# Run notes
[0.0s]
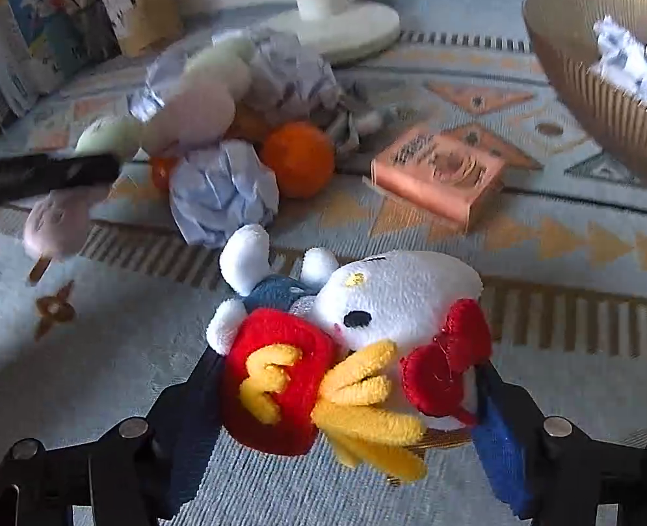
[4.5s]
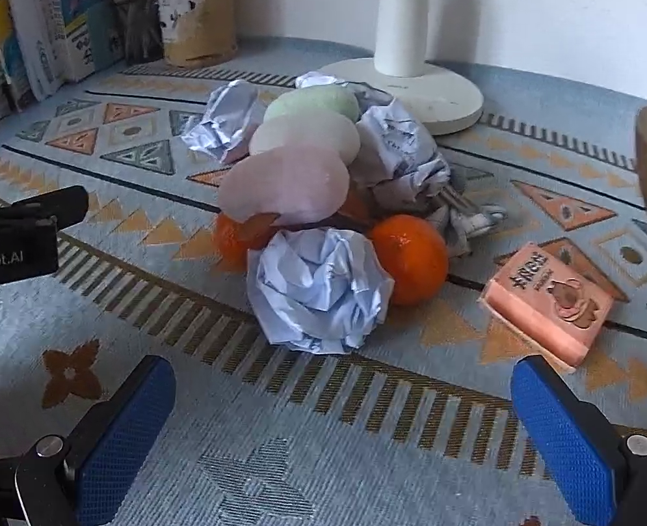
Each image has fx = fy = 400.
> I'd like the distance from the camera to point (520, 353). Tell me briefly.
Measured from the camera, point (520, 353) is 0.167 m away.
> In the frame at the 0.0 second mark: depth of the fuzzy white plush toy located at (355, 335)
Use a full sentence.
From the lens, the fuzzy white plush toy located at (355, 335) is about 0.091 m away.
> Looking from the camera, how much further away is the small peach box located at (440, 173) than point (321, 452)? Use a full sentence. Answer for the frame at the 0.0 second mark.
Measured from the camera, the small peach box located at (440, 173) sits behind point (321, 452) by 0.047 m.
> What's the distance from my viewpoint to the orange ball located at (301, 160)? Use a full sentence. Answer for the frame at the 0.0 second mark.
The range from the camera to the orange ball located at (301, 160) is 0.196 m.
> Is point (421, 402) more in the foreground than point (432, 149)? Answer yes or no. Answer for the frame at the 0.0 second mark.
Yes
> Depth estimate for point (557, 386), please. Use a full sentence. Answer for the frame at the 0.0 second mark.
The estimated depth of point (557, 386) from the camera is 0.131 m.
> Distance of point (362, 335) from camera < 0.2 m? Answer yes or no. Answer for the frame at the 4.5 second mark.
Yes
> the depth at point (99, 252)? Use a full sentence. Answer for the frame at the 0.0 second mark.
From where the picture was taken, point (99, 252) is about 0.224 m away.
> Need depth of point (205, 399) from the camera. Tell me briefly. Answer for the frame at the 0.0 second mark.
The depth of point (205, 399) is 0.087 m.
